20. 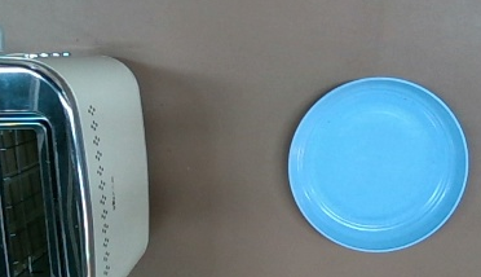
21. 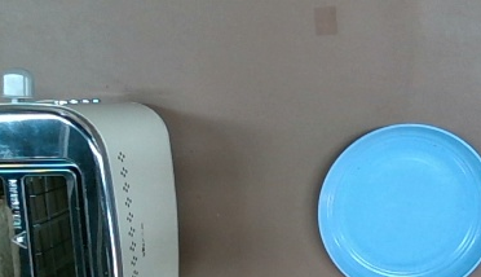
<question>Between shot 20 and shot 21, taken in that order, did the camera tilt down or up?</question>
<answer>up</answer>
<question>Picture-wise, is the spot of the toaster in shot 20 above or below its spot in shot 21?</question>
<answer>above</answer>
